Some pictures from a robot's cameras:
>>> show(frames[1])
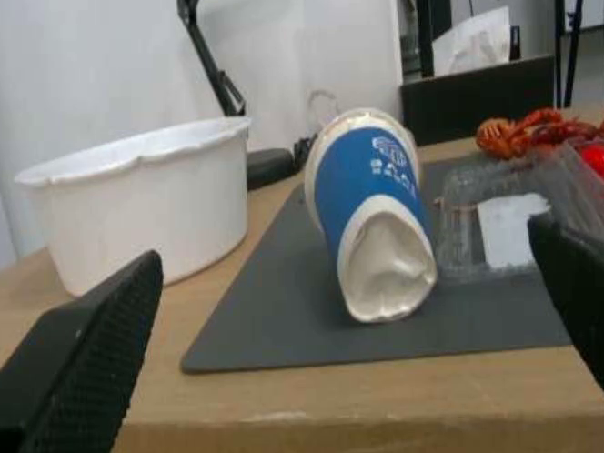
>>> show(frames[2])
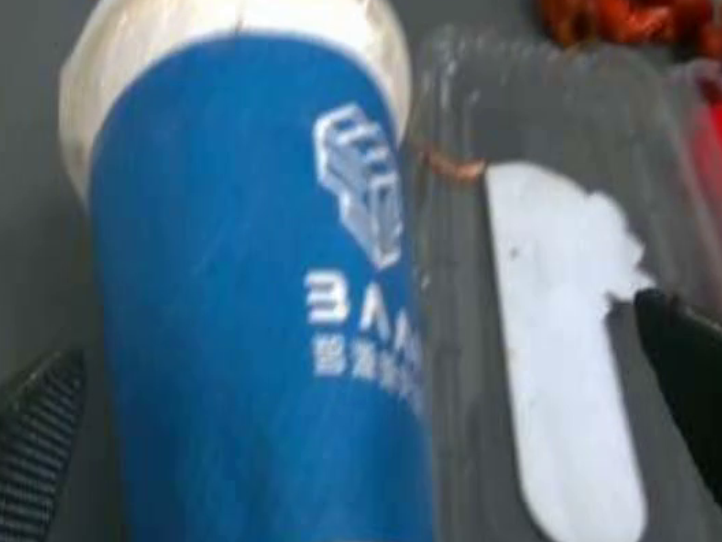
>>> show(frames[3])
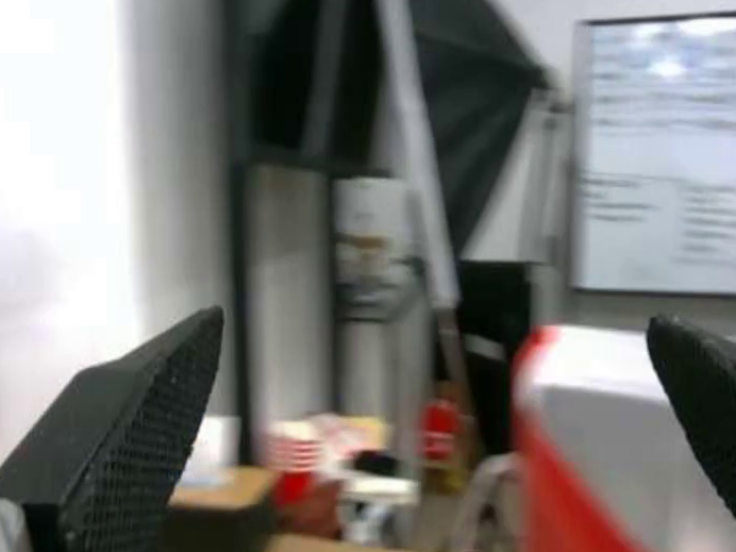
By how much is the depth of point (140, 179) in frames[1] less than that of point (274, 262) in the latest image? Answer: 66.2 cm
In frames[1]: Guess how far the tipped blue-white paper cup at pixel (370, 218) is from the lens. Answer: ~25.3 cm
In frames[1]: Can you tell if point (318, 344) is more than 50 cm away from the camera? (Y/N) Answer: N
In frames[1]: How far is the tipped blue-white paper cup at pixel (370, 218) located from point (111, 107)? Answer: ~84.6 cm
